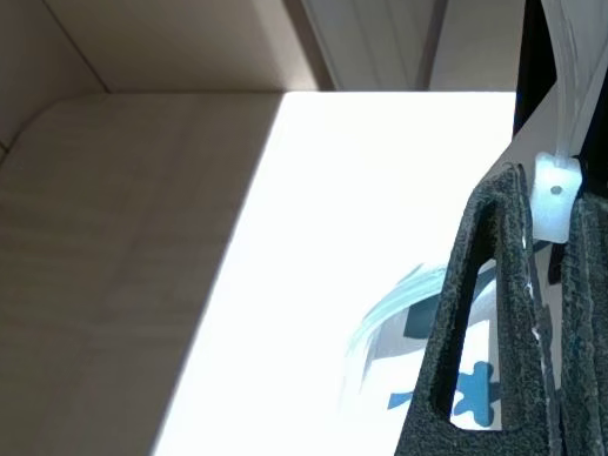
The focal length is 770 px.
Operator: What's the depth to the point at (92, 174)?
Options: 42.2cm | 22.1cm
Robot: 42.2cm
Operator: Which is closest to the camera between the point at (582, 135) and the point at (88, 37)?
Options: the point at (88, 37) | the point at (582, 135)
Robot: the point at (582, 135)
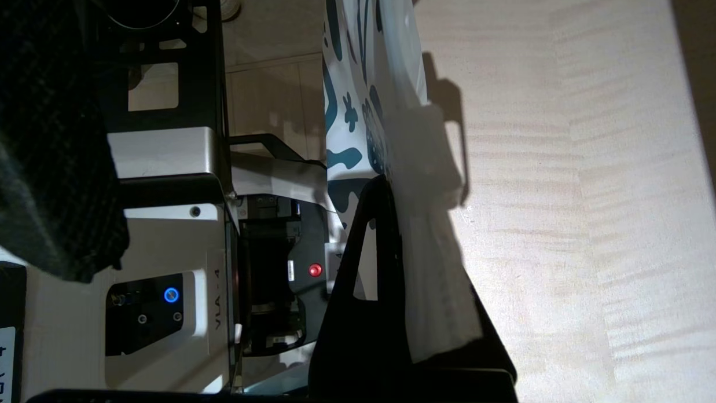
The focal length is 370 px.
Operator: What's the depth to the point at (605, 239)?
Options: 23.7cm | 13.8cm
Robot: 23.7cm
Operator: Which is closest to the camera between the point at (284, 20) and the point at (519, 194)?
Options: the point at (284, 20) | the point at (519, 194)
Robot: the point at (519, 194)
